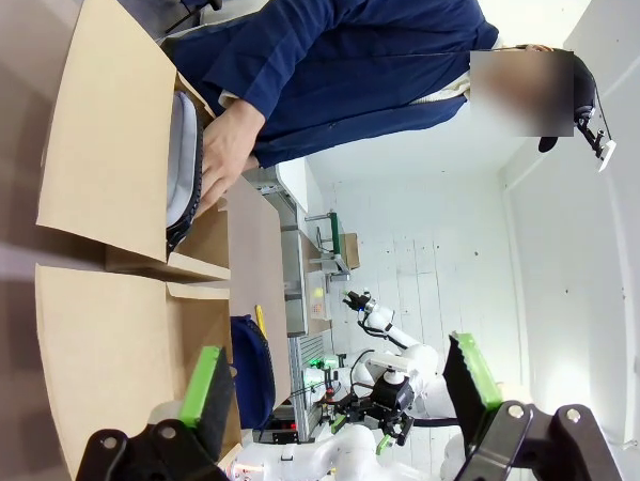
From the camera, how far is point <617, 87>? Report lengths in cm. 167.9 cm
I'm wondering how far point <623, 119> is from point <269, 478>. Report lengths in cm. 246.8 cm
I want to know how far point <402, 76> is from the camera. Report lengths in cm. 69.8 cm
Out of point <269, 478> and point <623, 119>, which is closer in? point <269, 478>
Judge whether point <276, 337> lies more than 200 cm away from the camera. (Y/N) N
